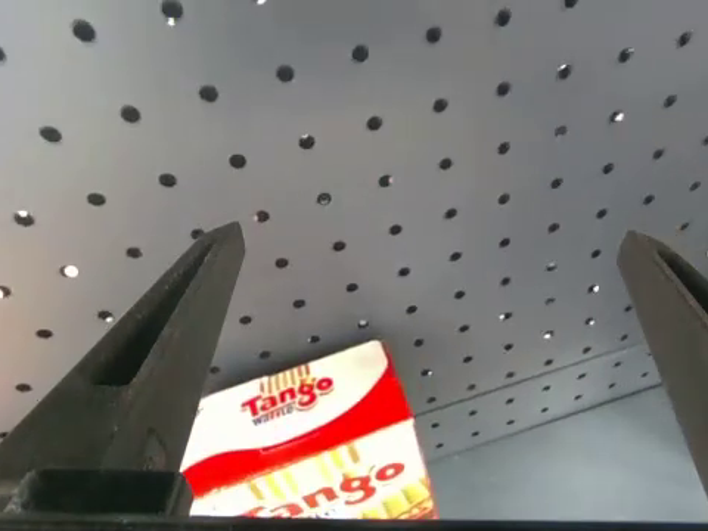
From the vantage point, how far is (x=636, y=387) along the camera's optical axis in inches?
12.49

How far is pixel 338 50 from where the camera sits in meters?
0.155

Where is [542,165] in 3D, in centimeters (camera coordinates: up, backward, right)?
(4.2, -19.8, 7.9)

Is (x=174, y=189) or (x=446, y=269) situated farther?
(x=446, y=269)

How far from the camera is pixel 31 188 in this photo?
0.165 metres

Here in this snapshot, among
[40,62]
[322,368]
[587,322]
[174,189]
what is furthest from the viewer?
[587,322]

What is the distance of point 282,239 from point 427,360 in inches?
4.42

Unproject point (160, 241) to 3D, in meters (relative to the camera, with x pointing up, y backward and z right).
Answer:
(0.009, -0.187, -0.072)

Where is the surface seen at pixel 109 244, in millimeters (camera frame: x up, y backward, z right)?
(8, -183, -89)

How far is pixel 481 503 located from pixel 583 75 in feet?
0.816

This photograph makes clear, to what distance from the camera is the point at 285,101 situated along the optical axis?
162mm

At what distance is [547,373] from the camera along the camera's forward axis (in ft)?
0.947

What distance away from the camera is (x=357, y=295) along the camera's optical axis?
22.4 centimetres

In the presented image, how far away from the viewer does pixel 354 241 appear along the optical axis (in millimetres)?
204

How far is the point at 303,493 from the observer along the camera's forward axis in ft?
0.665

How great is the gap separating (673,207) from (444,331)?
0.424ft

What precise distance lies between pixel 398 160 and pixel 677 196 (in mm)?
146

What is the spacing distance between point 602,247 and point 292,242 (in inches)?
6.05

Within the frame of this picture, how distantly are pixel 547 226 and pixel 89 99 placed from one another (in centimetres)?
18.6

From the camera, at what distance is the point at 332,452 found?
192 millimetres

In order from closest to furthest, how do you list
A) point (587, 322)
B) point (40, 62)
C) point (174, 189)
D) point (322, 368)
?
point (40, 62) < point (174, 189) < point (322, 368) < point (587, 322)

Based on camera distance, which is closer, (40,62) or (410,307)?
(40,62)

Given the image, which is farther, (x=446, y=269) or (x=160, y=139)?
(x=446, y=269)
